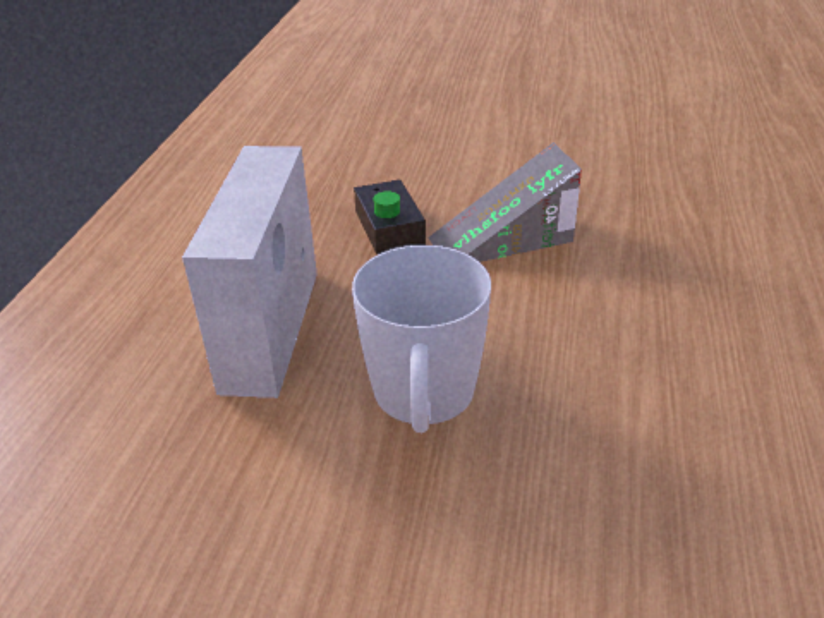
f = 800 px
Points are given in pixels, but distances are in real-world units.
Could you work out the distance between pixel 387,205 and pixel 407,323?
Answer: 5.5 in
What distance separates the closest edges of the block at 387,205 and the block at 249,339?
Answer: 2.1 in
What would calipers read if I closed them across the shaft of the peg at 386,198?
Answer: 0.8 in
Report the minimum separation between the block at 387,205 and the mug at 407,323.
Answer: 4.9 in
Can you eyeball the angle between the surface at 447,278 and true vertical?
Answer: 4 deg
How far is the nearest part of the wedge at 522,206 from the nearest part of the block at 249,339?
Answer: 3.9 in
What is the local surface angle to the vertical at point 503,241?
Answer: 1 deg
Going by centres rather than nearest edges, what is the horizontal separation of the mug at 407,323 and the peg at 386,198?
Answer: 7.3 in
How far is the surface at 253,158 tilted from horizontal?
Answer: 0 deg
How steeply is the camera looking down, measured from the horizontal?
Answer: 38 deg
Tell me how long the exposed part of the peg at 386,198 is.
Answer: 0.5 in
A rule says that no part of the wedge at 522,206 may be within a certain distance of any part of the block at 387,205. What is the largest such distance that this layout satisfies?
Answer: 0.2 in
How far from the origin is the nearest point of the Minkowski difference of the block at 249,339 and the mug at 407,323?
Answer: 2.1 in
